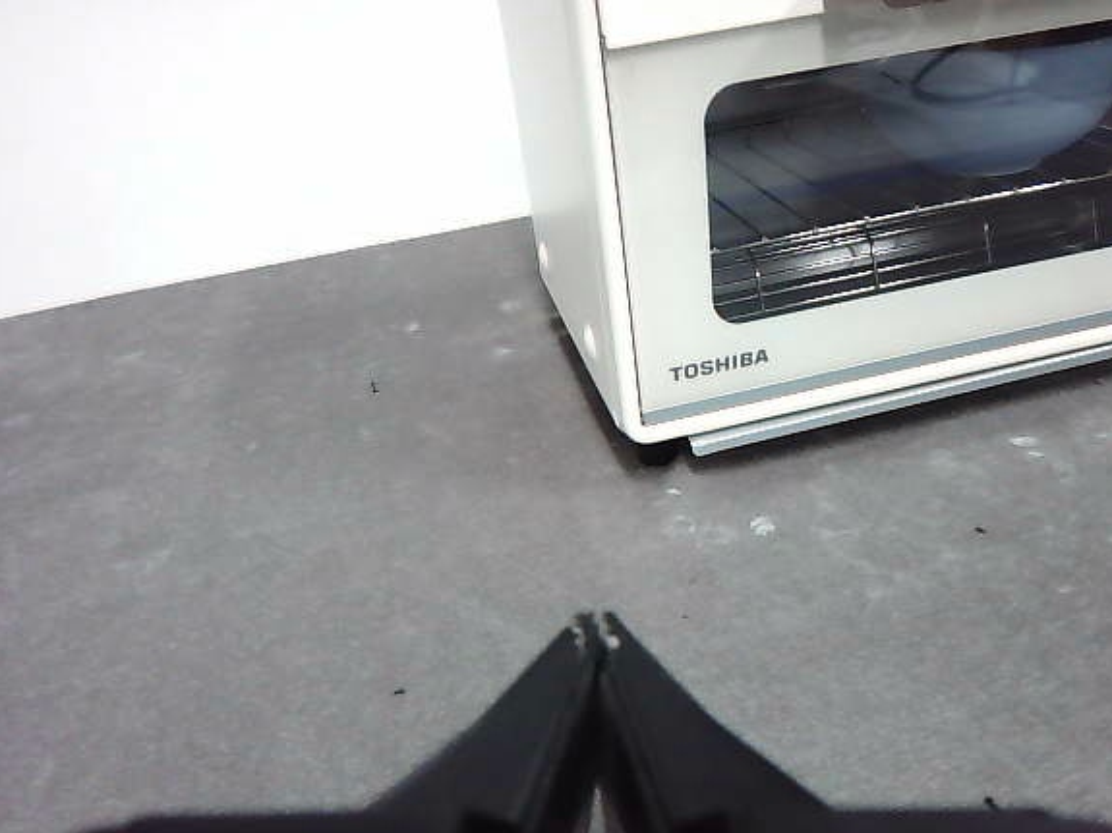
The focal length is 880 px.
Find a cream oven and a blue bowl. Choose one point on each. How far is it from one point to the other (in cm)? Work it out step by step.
Cream oven: at (969, 217), depth ≈ 34.6 cm
Blue bowl: at (973, 111), depth ≈ 32.4 cm
Offset in the image plane ≈ 3.4 cm
Depth offset = 34.6 - 32.4 = 2.2 cm
Distance = √(offset in the image plane² + depth offset²) = √(3.4² + 2.2²) = 4.0 cm
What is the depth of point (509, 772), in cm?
8.5
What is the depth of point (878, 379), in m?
0.37
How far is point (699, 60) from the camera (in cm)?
29.0
